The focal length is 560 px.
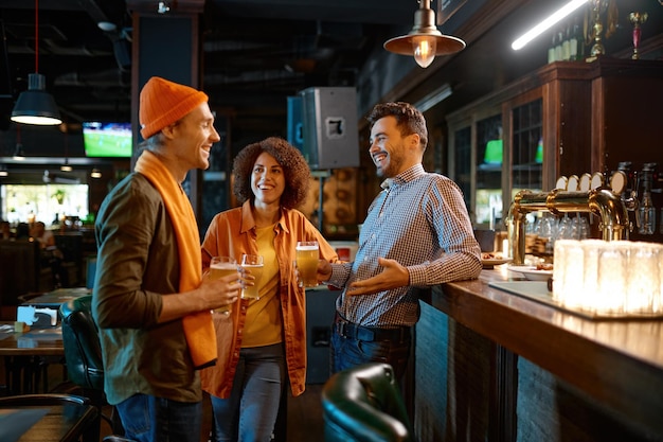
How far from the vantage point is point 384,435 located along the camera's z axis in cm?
82

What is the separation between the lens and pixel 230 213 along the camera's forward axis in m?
2.31

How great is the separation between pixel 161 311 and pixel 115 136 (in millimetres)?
9351

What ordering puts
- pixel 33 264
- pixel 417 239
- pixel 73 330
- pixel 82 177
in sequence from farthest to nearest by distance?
pixel 82 177 → pixel 33 264 → pixel 73 330 → pixel 417 239

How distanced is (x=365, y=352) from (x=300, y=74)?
7.31 metres

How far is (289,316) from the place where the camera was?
84.4 inches

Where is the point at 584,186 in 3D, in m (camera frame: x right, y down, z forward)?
(1.52, -0.21, 3.39)

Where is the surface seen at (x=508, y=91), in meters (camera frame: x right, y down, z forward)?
(1.58, -1.15, 5.02)

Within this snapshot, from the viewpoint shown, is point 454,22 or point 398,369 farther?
point 454,22

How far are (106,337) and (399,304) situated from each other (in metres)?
1.01

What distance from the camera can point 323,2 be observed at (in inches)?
181

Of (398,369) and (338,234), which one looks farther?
(338,234)

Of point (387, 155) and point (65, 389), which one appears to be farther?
point (65, 389)

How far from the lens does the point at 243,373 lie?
6.88 ft

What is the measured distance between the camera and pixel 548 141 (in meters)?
4.25

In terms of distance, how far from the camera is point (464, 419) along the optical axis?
7.71 ft

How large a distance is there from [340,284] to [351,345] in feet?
0.85

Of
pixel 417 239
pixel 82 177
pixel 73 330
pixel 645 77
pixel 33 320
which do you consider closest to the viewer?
pixel 417 239

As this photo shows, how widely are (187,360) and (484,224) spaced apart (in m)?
5.07

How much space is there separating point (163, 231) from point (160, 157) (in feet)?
0.77

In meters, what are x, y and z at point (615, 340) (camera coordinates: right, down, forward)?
(0.53, 0.22, 1.05)

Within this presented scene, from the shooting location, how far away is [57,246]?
32.2 ft

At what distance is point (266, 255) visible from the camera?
222 cm
